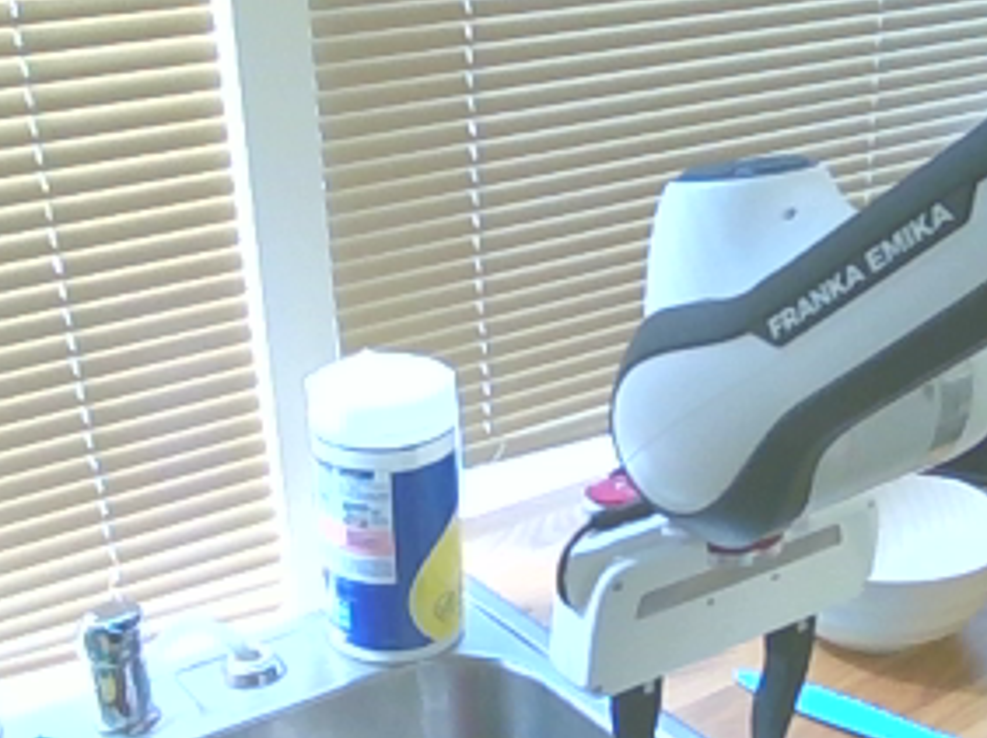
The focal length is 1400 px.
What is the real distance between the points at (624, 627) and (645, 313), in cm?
15.5
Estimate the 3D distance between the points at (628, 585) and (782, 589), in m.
0.109
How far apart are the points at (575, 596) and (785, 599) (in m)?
0.134
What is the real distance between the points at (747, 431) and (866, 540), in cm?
27.1
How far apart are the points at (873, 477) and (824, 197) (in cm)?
13.5
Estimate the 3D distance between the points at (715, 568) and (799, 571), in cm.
6.0
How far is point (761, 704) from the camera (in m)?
0.798
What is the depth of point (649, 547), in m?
0.683
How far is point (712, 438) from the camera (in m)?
0.530
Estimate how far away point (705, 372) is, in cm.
52.9
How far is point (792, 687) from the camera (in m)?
0.785
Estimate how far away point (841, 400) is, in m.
0.491
